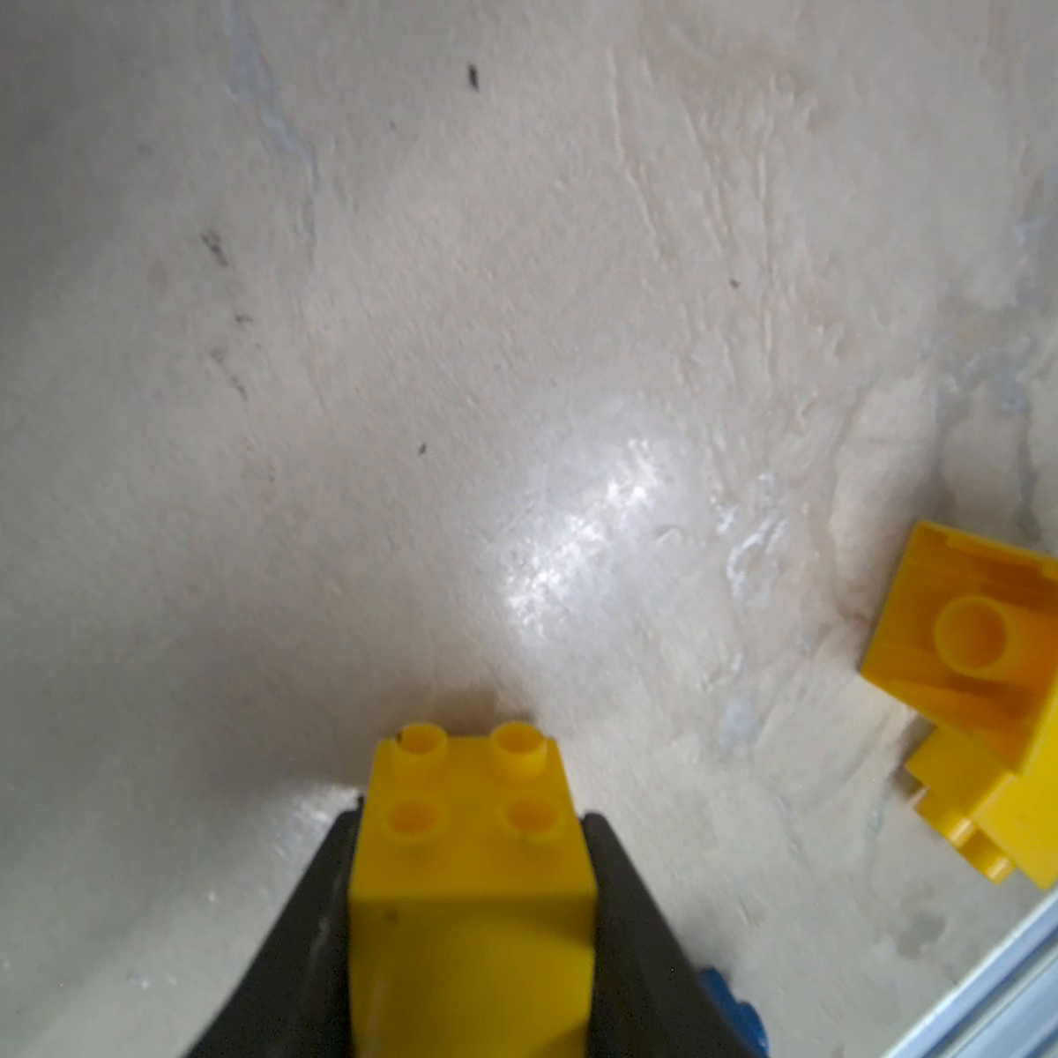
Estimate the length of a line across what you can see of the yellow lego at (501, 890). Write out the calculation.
Actual size: about 2.9 cm
Edge pixels: (349, 890), (596, 890)
Size in the image = 596 - 349 = 247 px
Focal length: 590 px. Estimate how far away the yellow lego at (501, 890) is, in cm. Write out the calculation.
Distance = focal length * actual size / size in the image = 590 * 2.9 / 247 = 6.9 cm
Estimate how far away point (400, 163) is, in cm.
8.3
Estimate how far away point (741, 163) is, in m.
0.091
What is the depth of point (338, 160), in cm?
8.2
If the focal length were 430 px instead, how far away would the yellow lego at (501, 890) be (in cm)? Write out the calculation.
Distance = focal length * actual size / size in the image = 430 * 2.9 / 247 = 5.0 cm
